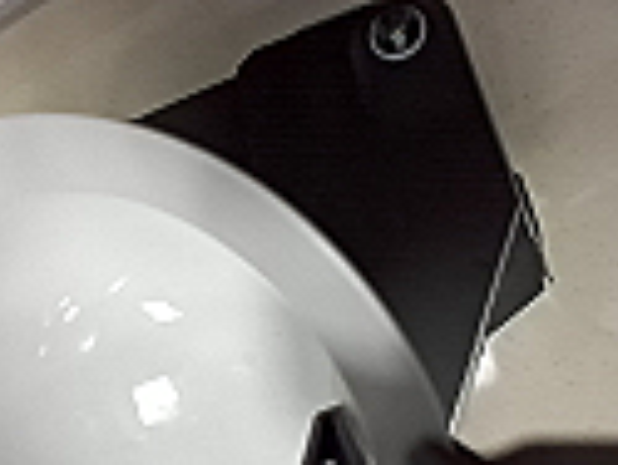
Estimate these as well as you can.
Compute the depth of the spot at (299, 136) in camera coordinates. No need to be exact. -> 18 inches
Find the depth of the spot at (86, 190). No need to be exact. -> 6 inches
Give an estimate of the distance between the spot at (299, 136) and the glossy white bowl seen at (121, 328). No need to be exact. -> 12 inches
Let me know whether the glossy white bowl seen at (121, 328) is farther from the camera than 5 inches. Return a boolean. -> true
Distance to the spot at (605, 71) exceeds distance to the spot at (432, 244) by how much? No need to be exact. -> 9 inches
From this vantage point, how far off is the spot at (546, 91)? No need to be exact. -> 25 inches
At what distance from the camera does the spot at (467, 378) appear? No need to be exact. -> 14 inches
